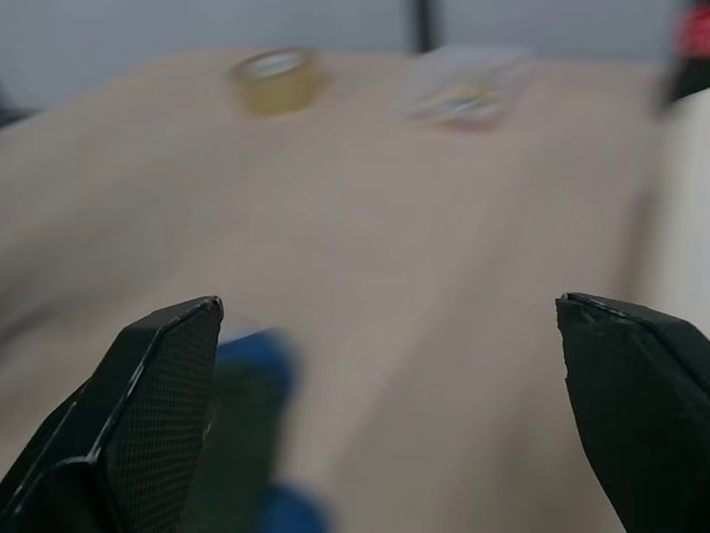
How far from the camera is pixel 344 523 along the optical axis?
0.218 m

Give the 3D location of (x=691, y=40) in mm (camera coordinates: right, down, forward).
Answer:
(255, -171, 379)

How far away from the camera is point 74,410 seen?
62 millimetres

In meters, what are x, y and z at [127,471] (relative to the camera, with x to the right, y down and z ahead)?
(-0.028, 0.025, 0.060)

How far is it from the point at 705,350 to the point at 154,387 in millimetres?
77

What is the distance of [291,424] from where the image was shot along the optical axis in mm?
253

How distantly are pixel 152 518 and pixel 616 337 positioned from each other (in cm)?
7.3

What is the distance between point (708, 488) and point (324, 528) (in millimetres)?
182

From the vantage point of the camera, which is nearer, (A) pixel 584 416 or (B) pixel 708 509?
(B) pixel 708 509

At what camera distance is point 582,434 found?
0.295 ft

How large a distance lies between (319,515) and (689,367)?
18.7 centimetres

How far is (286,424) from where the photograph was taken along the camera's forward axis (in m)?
0.252

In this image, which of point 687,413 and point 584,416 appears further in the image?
point 584,416

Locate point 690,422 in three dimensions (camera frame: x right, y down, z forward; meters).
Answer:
(0.042, 0.020, 0.063)

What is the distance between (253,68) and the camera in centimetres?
60.0

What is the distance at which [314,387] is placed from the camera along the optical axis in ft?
0.893

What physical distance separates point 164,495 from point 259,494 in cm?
16.9

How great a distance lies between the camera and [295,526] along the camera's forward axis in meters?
0.211

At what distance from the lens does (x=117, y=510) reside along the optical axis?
5.8cm
